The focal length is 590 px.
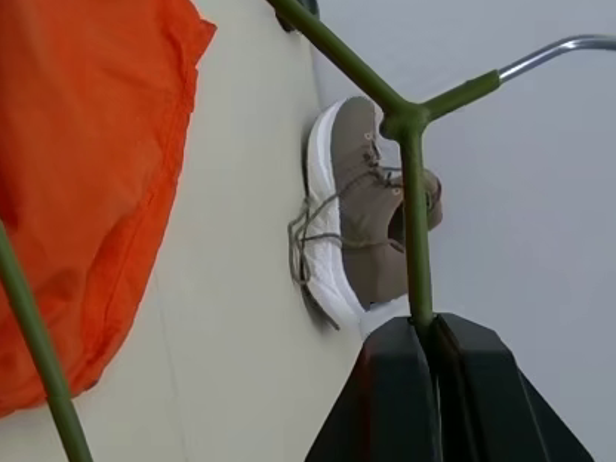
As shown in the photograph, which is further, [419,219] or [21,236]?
[21,236]

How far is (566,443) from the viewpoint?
0.06 meters

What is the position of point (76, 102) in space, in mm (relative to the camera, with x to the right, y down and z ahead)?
(-87, -48, 234)

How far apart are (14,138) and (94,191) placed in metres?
0.04

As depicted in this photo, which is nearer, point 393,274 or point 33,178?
point 33,178

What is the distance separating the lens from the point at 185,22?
390 millimetres

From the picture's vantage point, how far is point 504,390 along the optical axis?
6.8 centimetres

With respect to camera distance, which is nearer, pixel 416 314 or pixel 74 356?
pixel 416 314

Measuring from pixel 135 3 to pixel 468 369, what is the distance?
308mm

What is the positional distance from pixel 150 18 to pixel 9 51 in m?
0.15

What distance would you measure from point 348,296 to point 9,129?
0.39 meters

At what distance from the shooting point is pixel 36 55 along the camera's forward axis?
0.21 m

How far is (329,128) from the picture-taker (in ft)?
2.11

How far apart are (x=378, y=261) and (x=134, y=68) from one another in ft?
1.00

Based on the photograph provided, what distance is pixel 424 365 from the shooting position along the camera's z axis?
0.07 m

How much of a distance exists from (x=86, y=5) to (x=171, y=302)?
0.557ft

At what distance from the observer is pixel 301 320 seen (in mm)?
550

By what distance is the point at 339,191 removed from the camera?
60.2 cm

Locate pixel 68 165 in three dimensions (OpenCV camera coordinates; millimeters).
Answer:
(-85, -23, 218)

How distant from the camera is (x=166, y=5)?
37.0 centimetres

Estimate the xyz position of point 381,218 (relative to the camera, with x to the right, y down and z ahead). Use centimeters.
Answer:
(7.3, -1.1, 57.2)

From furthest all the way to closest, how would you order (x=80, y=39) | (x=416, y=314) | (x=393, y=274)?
(x=393, y=274), (x=80, y=39), (x=416, y=314)

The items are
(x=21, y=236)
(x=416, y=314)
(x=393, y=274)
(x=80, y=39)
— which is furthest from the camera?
(x=393, y=274)
